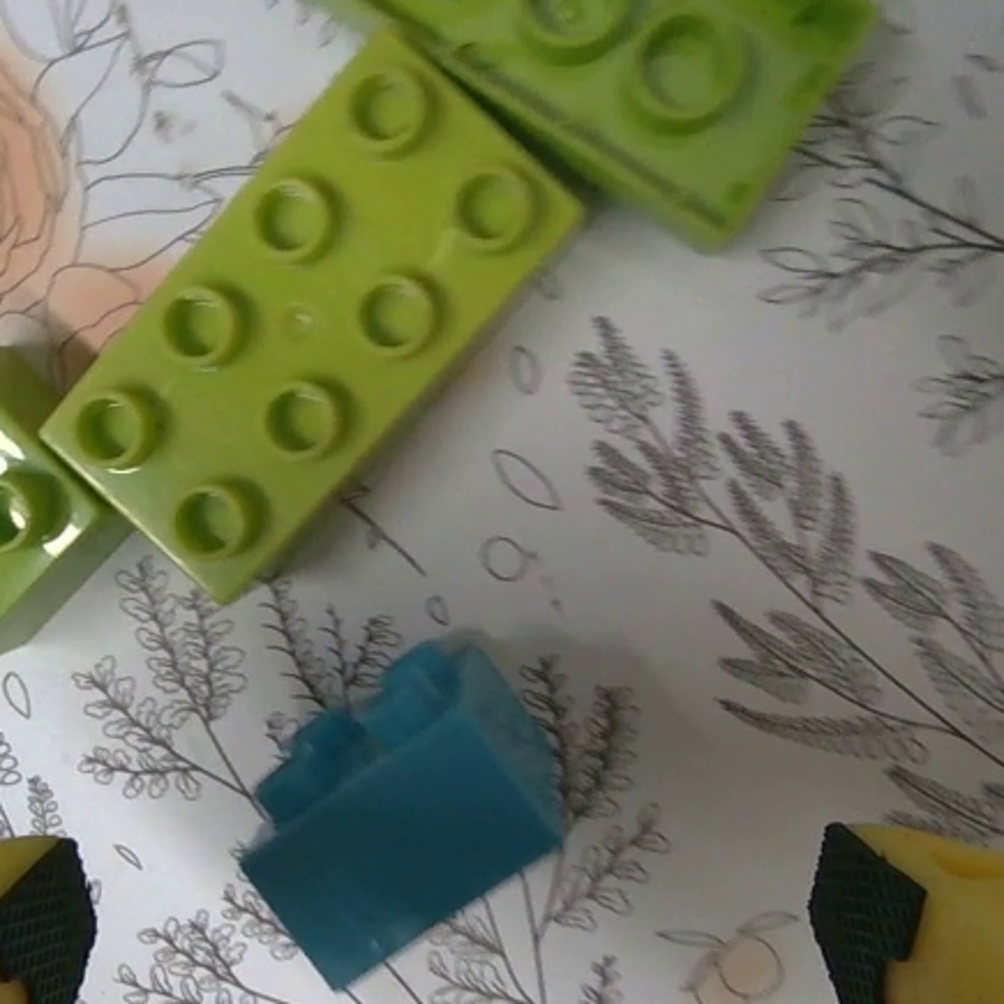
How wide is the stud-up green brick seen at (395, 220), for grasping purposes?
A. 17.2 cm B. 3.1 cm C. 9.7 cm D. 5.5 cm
B
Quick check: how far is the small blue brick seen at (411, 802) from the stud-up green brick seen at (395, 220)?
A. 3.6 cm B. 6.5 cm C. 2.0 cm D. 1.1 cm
B
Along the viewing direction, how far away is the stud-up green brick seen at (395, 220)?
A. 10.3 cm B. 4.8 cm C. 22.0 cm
A
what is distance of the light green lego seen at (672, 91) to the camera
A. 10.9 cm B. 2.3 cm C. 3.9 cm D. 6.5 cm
A
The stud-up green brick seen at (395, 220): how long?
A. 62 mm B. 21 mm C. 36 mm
A
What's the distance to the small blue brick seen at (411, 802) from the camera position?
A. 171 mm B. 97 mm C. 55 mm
B
